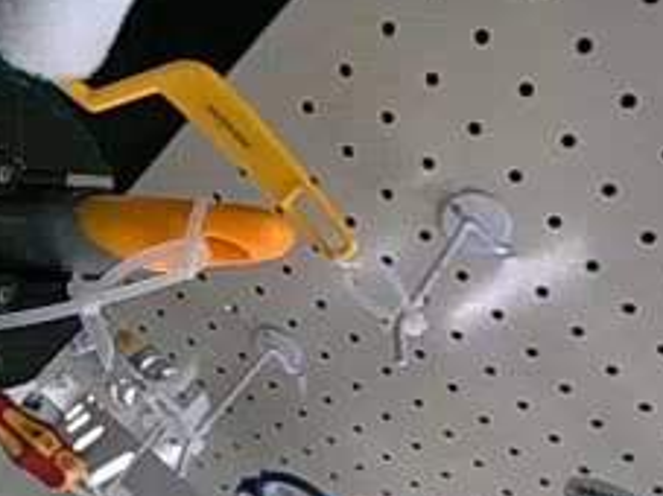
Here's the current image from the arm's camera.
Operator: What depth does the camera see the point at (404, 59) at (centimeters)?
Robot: Roughly 27.7 cm.
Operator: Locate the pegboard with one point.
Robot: (623, 310)
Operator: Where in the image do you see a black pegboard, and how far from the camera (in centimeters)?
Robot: I can't tell, because I don't see any black pegboard.
